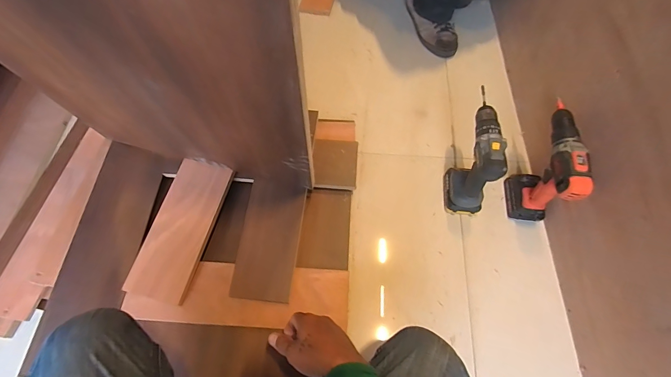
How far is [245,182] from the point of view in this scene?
0.837 metres

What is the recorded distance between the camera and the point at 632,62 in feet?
1.897

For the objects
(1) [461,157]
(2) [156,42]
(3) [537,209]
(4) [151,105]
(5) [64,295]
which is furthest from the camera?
(1) [461,157]

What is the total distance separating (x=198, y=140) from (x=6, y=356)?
23.68 inches

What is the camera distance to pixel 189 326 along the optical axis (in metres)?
0.698

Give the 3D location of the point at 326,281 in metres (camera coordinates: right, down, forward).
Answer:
(-0.019, 0.194, 0.723)

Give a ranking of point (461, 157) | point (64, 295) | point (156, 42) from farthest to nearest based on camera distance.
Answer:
1. point (461, 157)
2. point (64, 295)
3. point (156, 42)

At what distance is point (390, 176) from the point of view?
2.872 feet

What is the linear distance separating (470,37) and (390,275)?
0.798 m

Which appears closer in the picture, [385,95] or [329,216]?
[329,216]

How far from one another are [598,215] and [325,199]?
55.6 cm

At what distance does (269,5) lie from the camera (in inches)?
11.35

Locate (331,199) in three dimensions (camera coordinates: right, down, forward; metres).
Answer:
(-0.010, 0.025, 0.831)

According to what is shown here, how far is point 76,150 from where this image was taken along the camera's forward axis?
2.675ft

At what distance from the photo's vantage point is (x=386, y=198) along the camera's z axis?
84.9cm

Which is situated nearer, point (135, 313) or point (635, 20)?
point (635, 20)

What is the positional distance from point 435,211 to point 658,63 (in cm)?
46.7

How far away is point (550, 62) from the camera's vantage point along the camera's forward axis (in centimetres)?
81.1

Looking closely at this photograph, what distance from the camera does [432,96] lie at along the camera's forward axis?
3.167 ft

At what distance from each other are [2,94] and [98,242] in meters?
0.607

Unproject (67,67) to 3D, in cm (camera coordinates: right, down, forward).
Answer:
(-38.3, -17.2, 49.4)

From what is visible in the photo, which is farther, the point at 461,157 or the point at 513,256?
the point at 461,157

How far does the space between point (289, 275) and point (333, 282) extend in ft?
0.306
